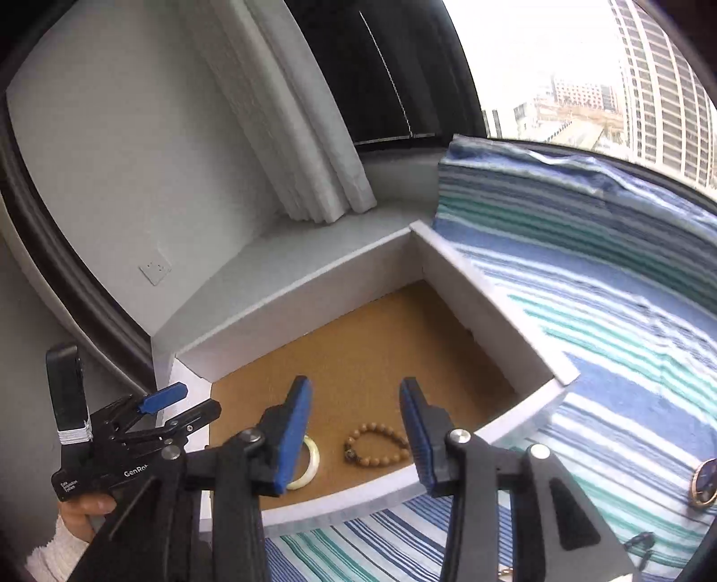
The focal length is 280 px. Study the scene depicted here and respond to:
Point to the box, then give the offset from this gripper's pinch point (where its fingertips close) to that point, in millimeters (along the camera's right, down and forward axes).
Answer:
(478,306), offset (130, -39, 144)

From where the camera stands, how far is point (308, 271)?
1.954ft

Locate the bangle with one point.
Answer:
[311, 467]

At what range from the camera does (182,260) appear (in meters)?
0.738

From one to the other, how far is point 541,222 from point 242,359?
58.2cm

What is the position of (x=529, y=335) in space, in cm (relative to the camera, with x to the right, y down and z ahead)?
(14.9, 2.3, 20.0)

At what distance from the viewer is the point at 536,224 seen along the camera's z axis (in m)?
0.398

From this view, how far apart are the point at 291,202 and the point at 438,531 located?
0.848 meters

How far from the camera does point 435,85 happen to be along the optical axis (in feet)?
1.526

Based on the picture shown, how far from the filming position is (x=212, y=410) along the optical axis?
0.203 m

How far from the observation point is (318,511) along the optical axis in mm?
165

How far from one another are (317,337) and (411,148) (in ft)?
1.759

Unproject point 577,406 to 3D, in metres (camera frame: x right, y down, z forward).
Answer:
(0.246, 0.108, 0.216)

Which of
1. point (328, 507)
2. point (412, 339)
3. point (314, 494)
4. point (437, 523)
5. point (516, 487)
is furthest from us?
point (412, 339)

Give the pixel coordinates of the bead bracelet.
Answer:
(379,445)

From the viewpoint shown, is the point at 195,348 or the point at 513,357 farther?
the point at 195,348

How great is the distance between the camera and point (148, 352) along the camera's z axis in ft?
2.180

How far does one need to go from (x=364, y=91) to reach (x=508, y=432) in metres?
0.831

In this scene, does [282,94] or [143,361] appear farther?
[143,361]

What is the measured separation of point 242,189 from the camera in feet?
2.587
